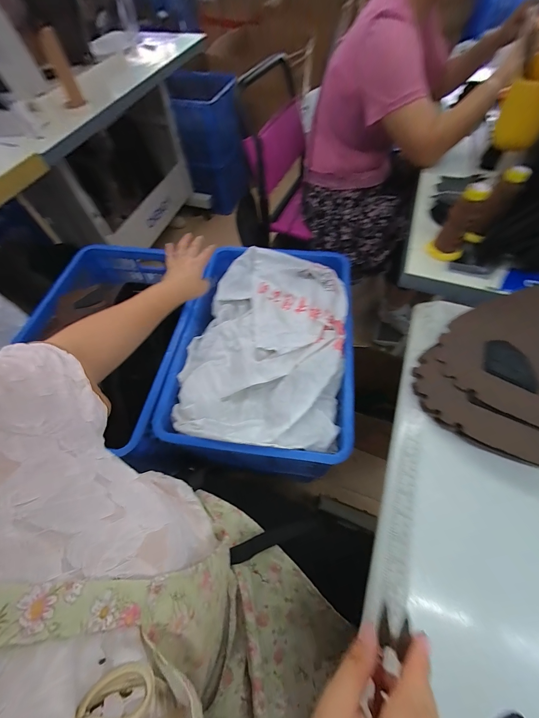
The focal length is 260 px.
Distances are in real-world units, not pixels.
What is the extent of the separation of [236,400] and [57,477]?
0.445 metres

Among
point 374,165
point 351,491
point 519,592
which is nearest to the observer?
point 519,592

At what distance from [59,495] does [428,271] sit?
24.06 inches

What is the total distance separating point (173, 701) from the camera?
0.651ft

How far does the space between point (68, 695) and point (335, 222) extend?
102.4cm

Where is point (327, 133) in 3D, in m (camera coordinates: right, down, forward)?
(0.162, -0.630, 0.735)

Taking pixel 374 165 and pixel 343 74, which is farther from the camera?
pixel 374 165

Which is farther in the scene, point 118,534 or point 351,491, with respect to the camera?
point 351,491

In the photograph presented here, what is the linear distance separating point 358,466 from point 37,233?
5.292ft

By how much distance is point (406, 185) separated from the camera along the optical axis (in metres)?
0.910

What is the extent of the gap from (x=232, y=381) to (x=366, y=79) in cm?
78.3

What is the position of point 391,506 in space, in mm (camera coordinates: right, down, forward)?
(164, 198, 354)

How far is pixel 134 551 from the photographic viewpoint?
20.3 cm

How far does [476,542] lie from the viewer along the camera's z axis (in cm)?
53.4

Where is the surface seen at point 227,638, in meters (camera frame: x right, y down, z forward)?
(-0.054, 0.363, 0.341)

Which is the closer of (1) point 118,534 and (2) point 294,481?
(1) point 118,534

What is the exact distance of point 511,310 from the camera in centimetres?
39.3

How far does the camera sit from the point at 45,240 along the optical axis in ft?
3.755

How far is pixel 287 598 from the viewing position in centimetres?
42.6

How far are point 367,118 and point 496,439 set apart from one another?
0.814 m

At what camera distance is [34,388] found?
0.247m

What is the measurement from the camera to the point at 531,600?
0.454 meters

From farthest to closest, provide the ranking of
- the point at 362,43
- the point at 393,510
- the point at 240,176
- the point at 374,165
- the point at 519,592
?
1. the point at 240,176
2. the point at 374,165
3. the point at 362,43
4. the point at 519,592
5. the point at 393,510
